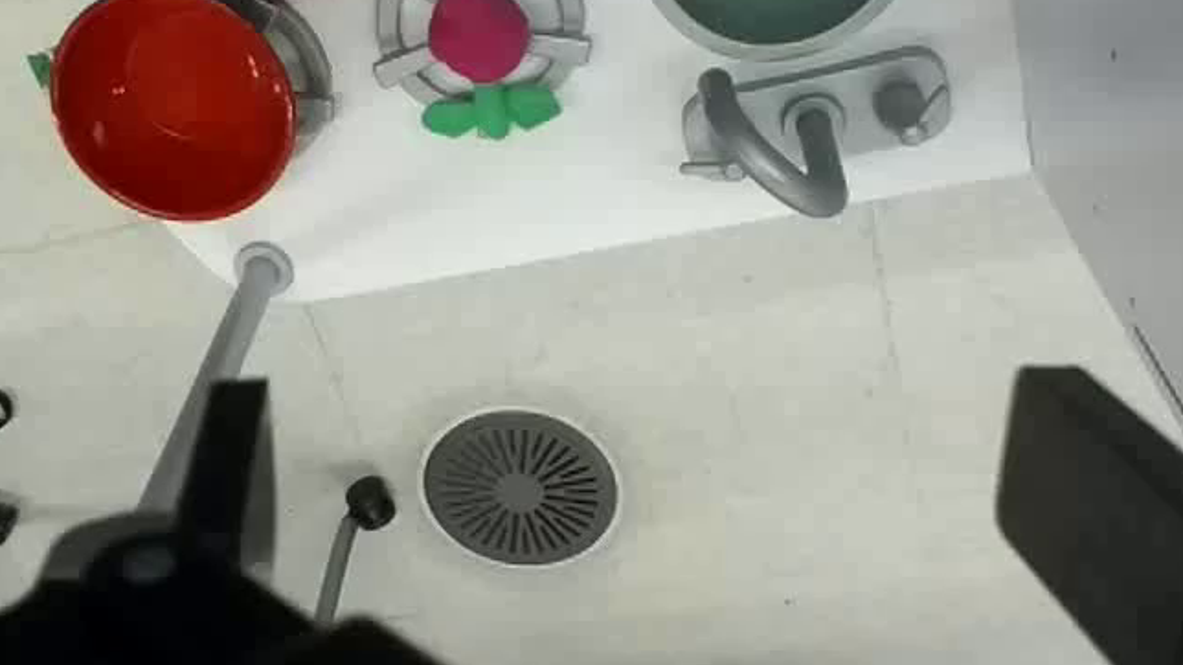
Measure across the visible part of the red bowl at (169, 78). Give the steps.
Physical size ≈ 15.9 cm
Edge pixels: (52, 104), (292, 104)
Apparent size = 292 - 52 = 240 px
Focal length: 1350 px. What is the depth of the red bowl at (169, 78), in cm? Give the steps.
Distance = focal length * physical size / apparent size = 1350 * 15.9 / 240 = 89.4 cm
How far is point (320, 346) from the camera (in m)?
1.613
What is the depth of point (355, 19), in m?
0.878
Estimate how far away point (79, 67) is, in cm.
88.1
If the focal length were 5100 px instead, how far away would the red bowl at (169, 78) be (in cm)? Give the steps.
Distance = focal length * physical size / apparent size = 5100 * 15.9 / 240 = 337.9 cm
